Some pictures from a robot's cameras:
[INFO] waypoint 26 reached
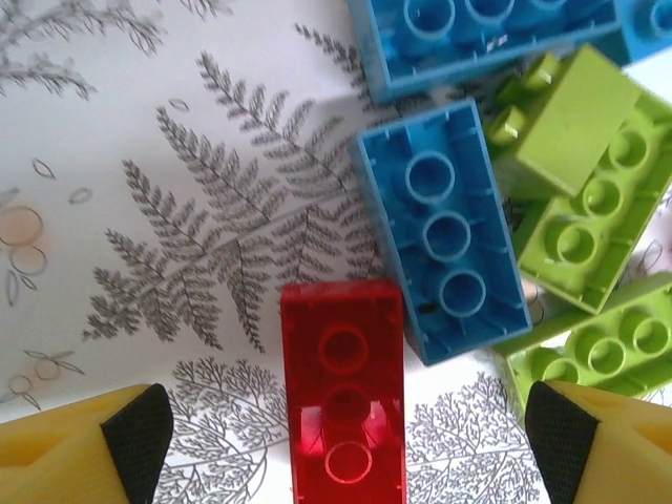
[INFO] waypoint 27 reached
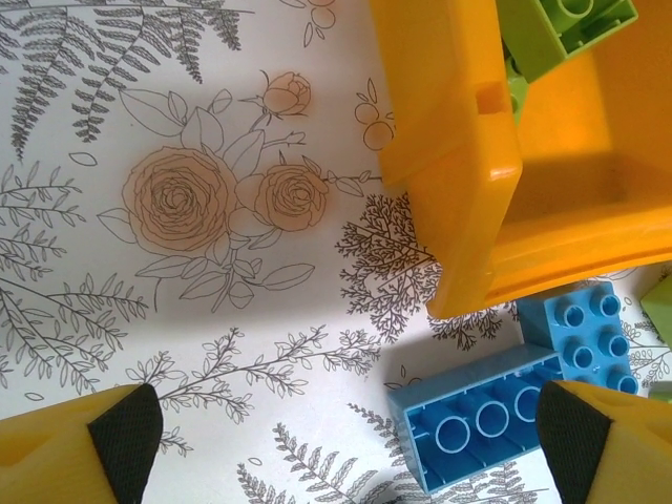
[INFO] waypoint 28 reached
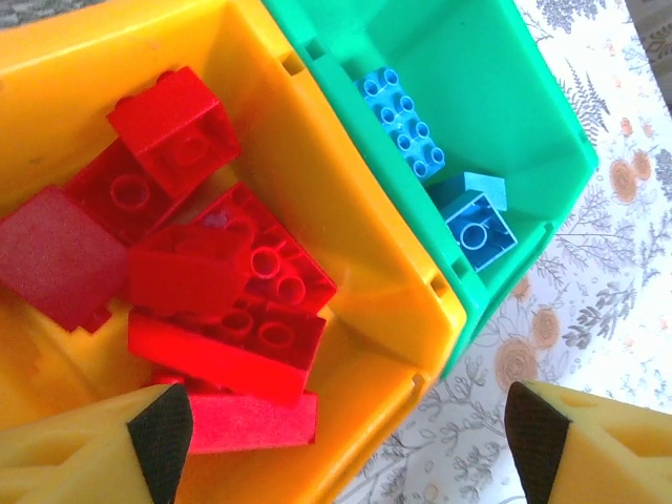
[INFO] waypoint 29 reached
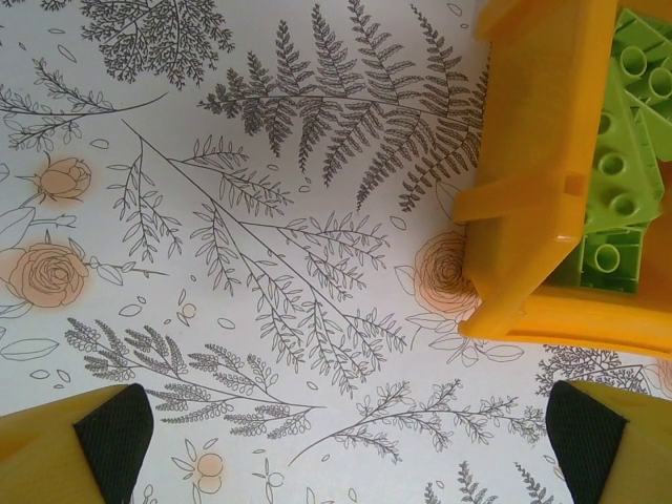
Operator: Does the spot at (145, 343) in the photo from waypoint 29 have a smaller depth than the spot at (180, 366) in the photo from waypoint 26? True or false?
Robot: False.
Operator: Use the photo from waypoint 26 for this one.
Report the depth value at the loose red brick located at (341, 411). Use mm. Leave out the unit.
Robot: 111
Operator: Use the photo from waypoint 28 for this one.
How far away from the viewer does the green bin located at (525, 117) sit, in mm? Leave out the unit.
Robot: 201
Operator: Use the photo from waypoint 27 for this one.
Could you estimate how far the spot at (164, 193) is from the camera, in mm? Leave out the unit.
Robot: 150
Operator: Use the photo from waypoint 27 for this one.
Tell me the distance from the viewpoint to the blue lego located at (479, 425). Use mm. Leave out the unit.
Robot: 145
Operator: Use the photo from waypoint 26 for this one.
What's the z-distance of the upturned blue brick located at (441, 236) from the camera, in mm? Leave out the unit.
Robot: 113
